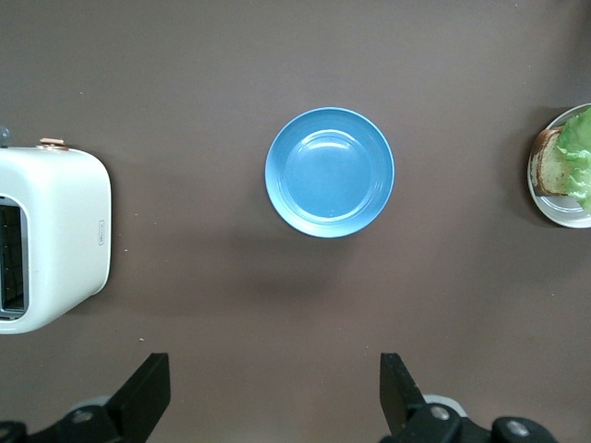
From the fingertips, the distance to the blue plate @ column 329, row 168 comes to 43 cm.
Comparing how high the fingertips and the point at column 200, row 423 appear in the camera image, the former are higher.
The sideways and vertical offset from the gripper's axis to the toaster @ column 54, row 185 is 28 cm to the left and 9 cm up.
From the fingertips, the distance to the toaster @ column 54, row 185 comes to 39 cm.
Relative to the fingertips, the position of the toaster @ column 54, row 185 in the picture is higher.
